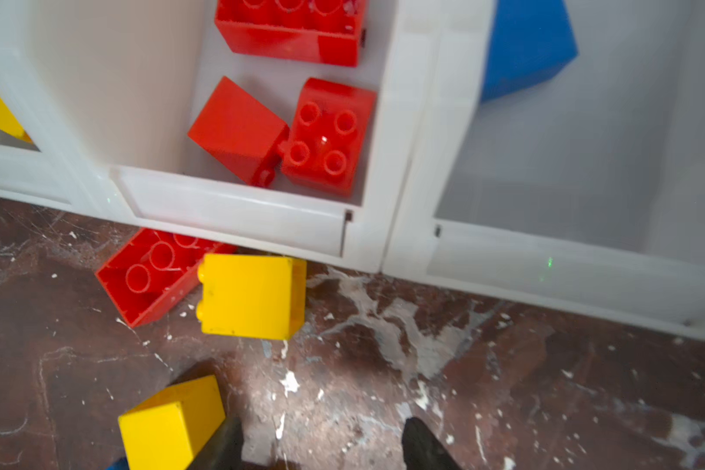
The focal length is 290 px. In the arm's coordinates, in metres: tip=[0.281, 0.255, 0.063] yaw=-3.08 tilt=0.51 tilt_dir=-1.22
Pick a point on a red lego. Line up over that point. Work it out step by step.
Red lego: pixel (292, 29)
Spot straight below the gripper: (338, 372)
Gap right in the image ≈ -0.017 m
Gap up in the image ≈ 0.144 m
Image right, in the arm's axes = (cos(yaw), sin(yaw)) = (cos(-3.08), sin(-3.08)) = (-0.998, -0.062)
Image up, in the arm's axes = (-sin(yaw), cos(yaw)) = (0.062, -0.998)
Move = gap right * image right + gap up * image up = -0.017 * (-0.998, -0.062) + 0.144 * (0.062, -0.998) = (0.026, -0.143) m
New position = tip + move = (0.281, 0.255) + (0.026, -0.143) = (0.307, 0.112) m
Length of the move = sqrt(0.026^2 + (-0.143)^2) = 0.145 m
Lined up before the move (within 0.02 m)? 0.145 >= 0.02, so no
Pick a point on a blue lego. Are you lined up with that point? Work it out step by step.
Blue lego: pixel (533, 47)
Spot straight below the gripper: (338, 372)
Gap right in the image ≈ 0.080 m
Gap up in the image ≈ 0.132 m
Image right, in the arm's axes = (cos(yaw), sin(yaw)) = (cos(-3.08), sin(-3.08)) = (-0.998, -0.062)
Image up, in the arm's axes = (-sin(yaw), cos(yaw)) = (0.062, -0.998)
Move = gap right * image right + gap up * image up = 0.080 * (-0.998, -0.062) + 0.132 * (0.062, -0.998) = (-0.072, -0.137) m
New position = tip + move = (0.281, 0.255) + (-0.072, -0.137) = (0.209, 0.118) m
Length of the move = sqrt((-0.072)^2 + (-0.137)^2) = 0.155 m
Lined up (within 0.02 m)? 0.155 >= 0.02, so no
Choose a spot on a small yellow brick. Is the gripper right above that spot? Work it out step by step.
Small yellow brick: pixel (252, 302)
Spot straight below the gripper: (338, 372)
Gap right in the image ≈ -0.032 m
Gap up in the image ≈ 0.035 m
Image right, in the arm's axes = (cos(yaw), sin(yaw)) = (cos(-3.08), sin(-3.08)) = (-0.998, -0.062)
Image up, in the arm's axes = (-sin(yaw), cos(yaw)) = (0.062, -0.998)
Move = gap right * image right + gap up * image up = -0.032 * (-0.998, -0.062) + 0.035 * (0.062, -0.998) = (0.034, -0.033) m
New position = tip + move = (0.281, 0.255) + (0.034, -0.033) = (0.315, 0.222) m
Length of the move = sqrt(0.034^2 + (-0.033)^2) = 0.047 m
Lined up (within 0.02 m)? 0.047 >= 0.02, so no
